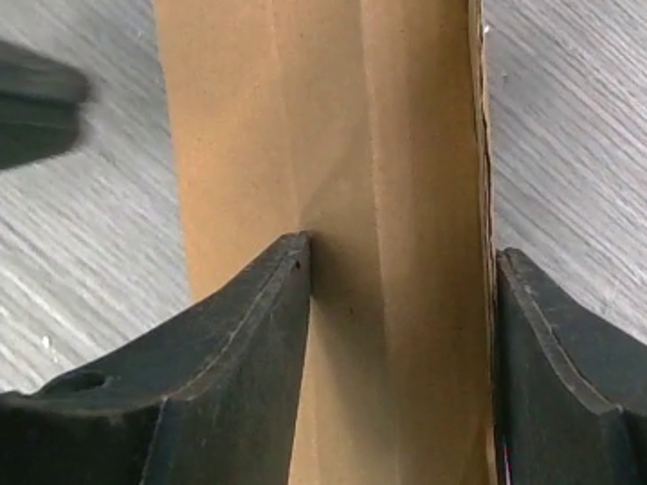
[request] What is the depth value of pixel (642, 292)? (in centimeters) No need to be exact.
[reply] 20 centimeters
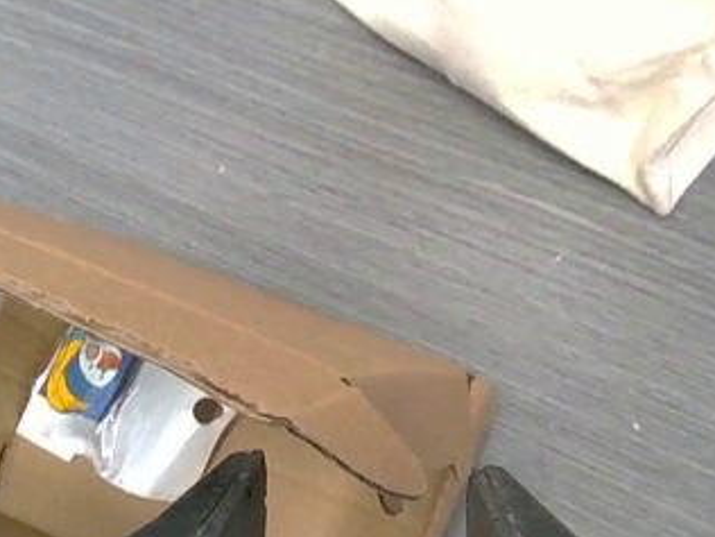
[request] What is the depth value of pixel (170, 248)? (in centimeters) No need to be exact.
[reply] 27 centimeters
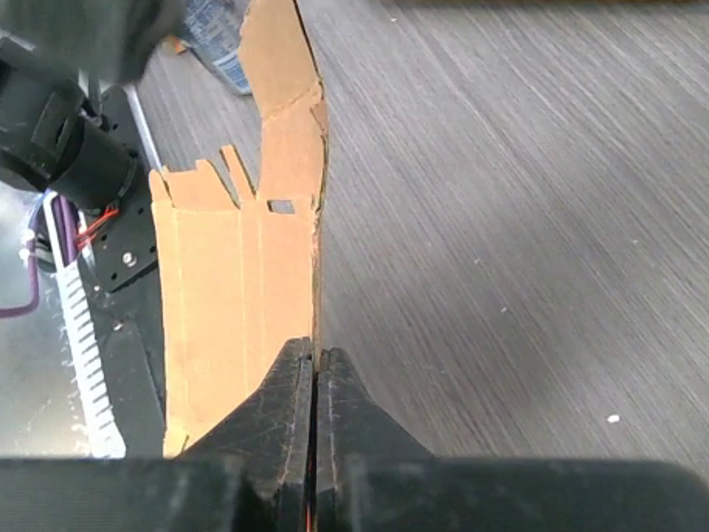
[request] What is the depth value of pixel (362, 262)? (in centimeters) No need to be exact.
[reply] 40 centimeters
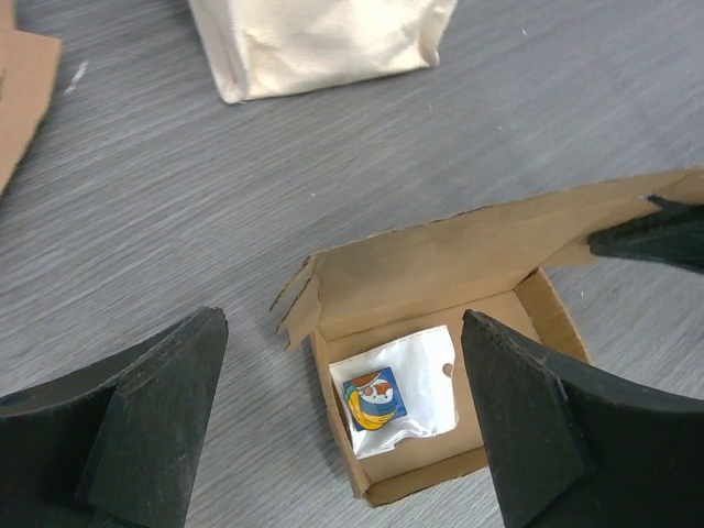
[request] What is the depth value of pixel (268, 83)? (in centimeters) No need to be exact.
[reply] 25 centimeters
